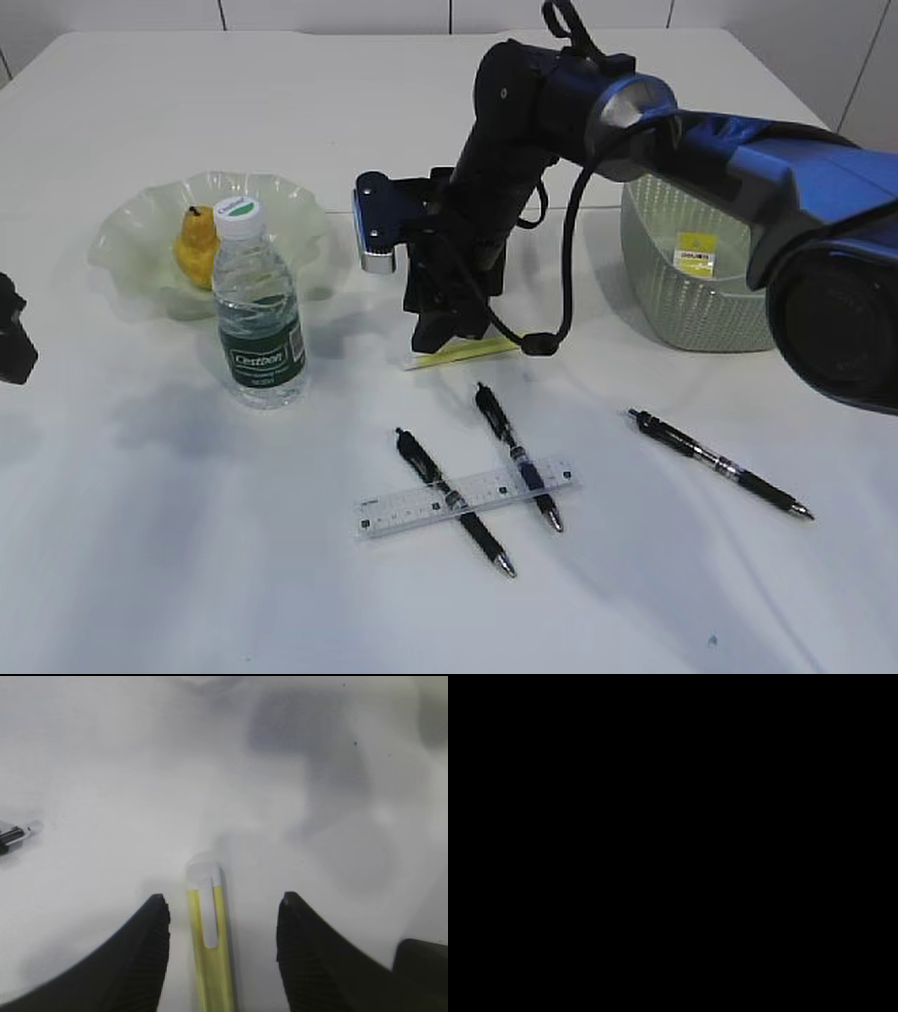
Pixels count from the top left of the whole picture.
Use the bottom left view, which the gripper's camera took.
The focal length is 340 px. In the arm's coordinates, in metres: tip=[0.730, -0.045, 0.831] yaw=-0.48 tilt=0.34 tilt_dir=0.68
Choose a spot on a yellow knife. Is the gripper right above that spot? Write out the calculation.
Yellow knife: at (210, 949)
Going straight down, the gripper lands at: (211, 880)
Offset right in the image: about -0.001 m
Offset up in the image: about -0.029 m
Image right, in the arm's axes = (cos(yaw), sin(yaw)) = (cos(-0.48), sin(-0.48)) = (0.887, -0.462)
Image up, in the arm's axes = (-sin(yaw), cos(yaw)) = (0.462, 0.887)
Move = offset right * image right + offset up * image up = -0.001 * (0.887, -0.462) + (-0.029) * (0.462, 0.887) = (-0.014, -0.025) m
Goal = tip + move = (0.730, -0.045) + (-0.014, -0.025) = (0.716, -0.070) m
Length of the move = sqrt((-0.014)^2 + (-0.025)^2) = 0.029 m
Lined up (within 0.02 m)? 0.029 >= 0.02, so no
